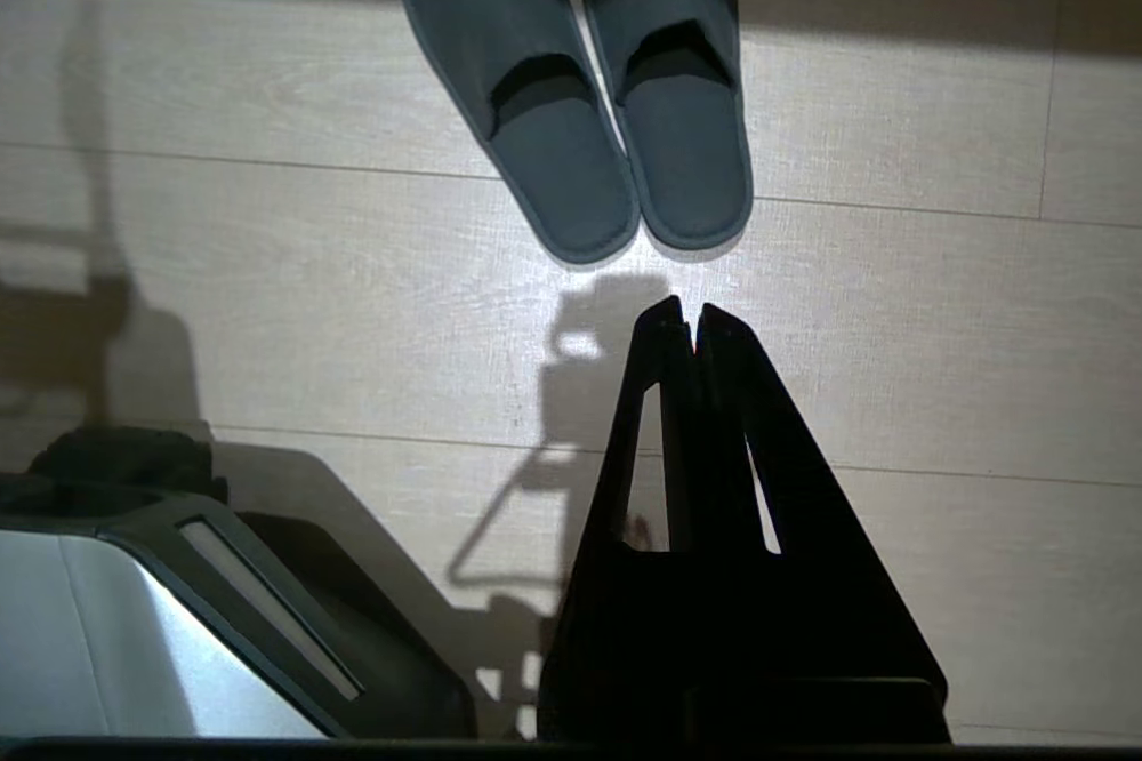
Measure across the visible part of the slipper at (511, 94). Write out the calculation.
Real span ≈ 9.7 cm
Endpoints: (462, 113), (588, 66)
Span in the image = √((588 - 462)² + (113 - 66)²) = 134 px
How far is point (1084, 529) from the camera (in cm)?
57.0
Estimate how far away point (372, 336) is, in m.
0.547
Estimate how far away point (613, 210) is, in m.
0.529
